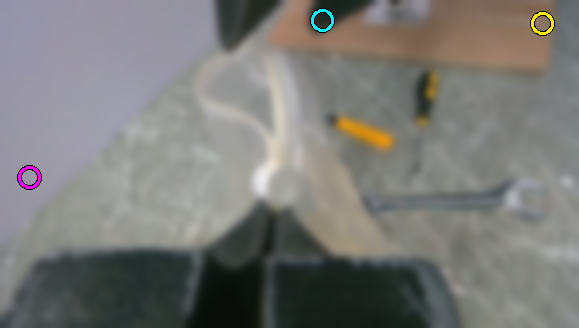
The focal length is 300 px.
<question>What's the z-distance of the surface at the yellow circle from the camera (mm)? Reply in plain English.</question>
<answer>Around 421mm.</answer>
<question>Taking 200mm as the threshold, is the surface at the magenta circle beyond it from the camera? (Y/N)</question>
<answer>Y.</answer>
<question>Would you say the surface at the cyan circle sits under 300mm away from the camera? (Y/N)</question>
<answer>Y.</answer>
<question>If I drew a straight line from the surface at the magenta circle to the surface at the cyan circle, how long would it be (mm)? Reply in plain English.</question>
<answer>My estimate is 544mm.</answer>
